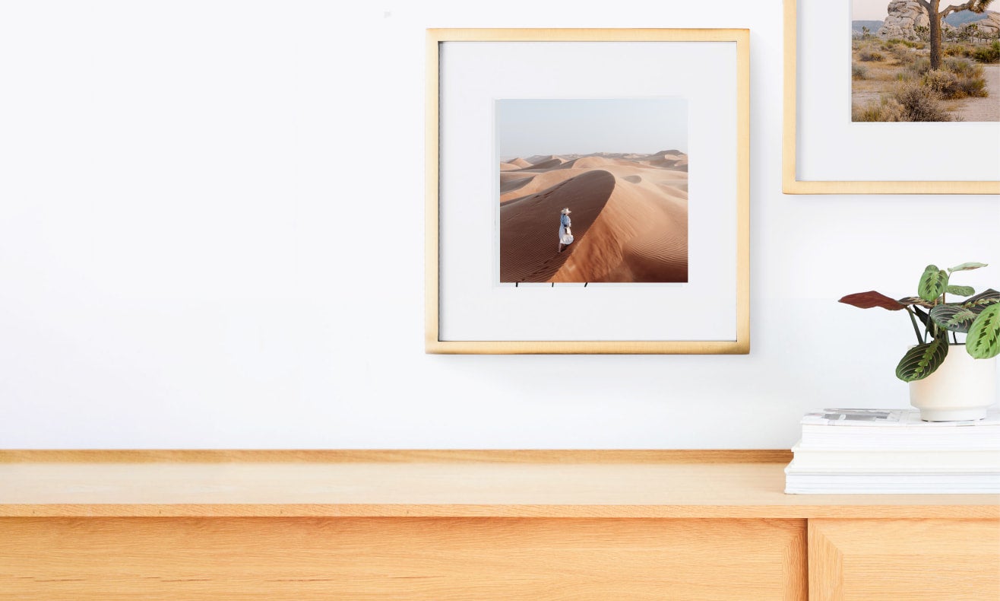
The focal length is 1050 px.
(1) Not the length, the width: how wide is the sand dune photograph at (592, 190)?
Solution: 0.24 metres
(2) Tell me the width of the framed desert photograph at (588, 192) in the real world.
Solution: 0.42 metres
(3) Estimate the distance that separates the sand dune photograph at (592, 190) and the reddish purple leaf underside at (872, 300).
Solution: 0.37 metres
